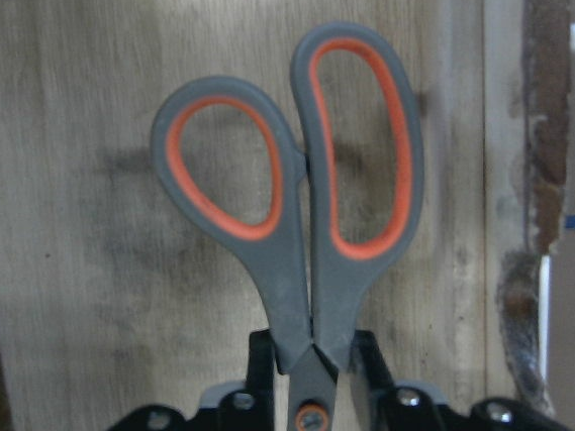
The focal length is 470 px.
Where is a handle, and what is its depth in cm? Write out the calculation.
Pixel: (346, 266)
Edge pixels: (311, 198), (422, 188)
Span in the image = sqrt((422 - 311)^2 + (198 - 188)^2) = 111 px
Real span: about 3.5 cm
Depth = focal length * real span / span in the image = 470 * 3.5 / 111 = 14.8 cm
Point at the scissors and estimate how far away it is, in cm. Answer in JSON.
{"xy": [311, 337], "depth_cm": 14.5}
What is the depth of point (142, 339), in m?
0.206
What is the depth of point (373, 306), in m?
0.193
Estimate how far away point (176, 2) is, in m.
0.184
